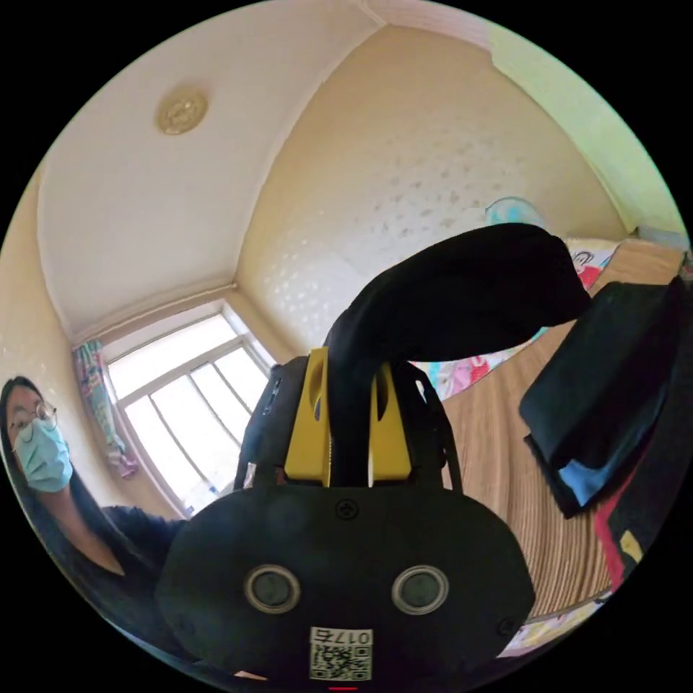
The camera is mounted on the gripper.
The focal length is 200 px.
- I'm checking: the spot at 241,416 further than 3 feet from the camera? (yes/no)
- Yes.
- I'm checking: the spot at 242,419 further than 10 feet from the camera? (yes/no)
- No.
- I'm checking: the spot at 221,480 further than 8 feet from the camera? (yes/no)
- No.
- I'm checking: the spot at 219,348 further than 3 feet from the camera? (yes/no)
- Yes.
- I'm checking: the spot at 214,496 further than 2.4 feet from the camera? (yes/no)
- Yes.
